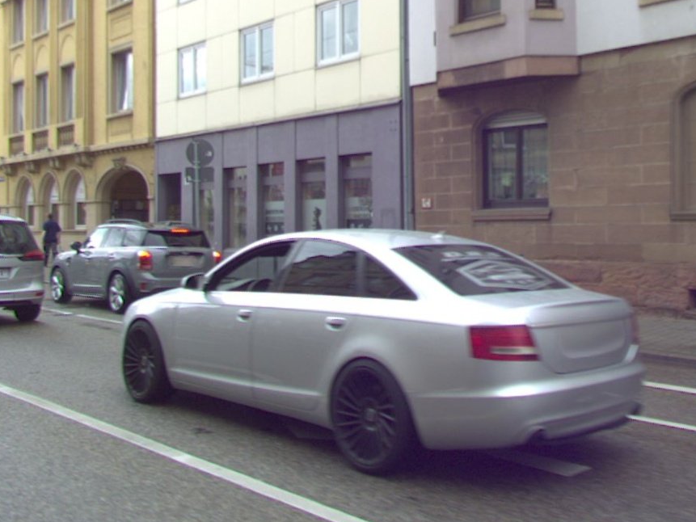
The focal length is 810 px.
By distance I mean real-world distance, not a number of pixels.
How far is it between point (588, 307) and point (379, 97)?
12.4 m

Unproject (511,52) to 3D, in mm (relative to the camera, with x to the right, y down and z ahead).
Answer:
(2681, -3325, 12866)

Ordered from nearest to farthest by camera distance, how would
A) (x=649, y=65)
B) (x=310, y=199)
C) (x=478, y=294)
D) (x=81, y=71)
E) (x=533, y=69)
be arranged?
(x=478, y=294)
(x=649, y=65)
(x=533, y=69)
(x=310, y=199)
(x=81, y=71)

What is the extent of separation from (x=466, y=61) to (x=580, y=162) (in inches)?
104

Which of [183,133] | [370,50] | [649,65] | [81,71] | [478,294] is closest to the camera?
[478,294]

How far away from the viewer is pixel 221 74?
21.1 metres

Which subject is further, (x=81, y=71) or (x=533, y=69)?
(x=81, y=71)

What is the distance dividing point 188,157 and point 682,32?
47.5 feet

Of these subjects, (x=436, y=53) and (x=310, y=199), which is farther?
(x=310, y=199)

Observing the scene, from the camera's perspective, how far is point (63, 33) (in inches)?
1118

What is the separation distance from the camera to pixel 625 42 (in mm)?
11911

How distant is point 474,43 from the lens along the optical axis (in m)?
13.5

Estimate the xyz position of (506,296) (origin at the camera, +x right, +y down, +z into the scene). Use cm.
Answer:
(89, 19, 447)

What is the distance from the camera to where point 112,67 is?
2631 cm

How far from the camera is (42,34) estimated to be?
30471 mm

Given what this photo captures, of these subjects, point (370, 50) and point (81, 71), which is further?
point (81, 71)

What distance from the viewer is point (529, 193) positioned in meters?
14.3

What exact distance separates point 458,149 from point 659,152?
4.17 metres

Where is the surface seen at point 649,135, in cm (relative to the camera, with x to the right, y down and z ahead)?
(460, -186, 1173)

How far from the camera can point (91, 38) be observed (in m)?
27.1

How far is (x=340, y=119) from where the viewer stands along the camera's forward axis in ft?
56.9

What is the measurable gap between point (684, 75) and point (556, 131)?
2.41 m

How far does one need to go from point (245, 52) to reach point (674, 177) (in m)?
12.3
